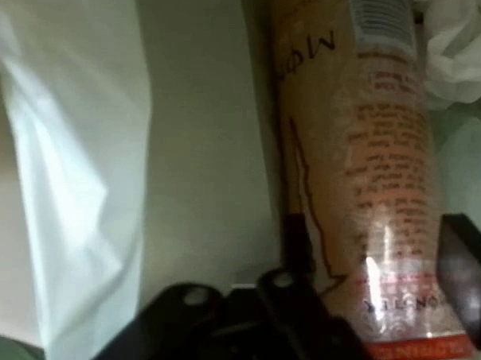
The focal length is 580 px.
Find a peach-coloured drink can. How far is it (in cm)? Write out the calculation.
Pixel: (362, 152)
Endpoints: (283, 178), (433, 151)
Size in the image = √((433 - 283)² + (178 - 151)²) = 152 px
Physical size ≈ 4.1 cm
Distance from the camera = focal length · physical size / size in the image = 580 · 4.1 / 152 = 15.6 cm
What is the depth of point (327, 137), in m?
0.153
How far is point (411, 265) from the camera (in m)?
0.143
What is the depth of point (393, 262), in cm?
14.3
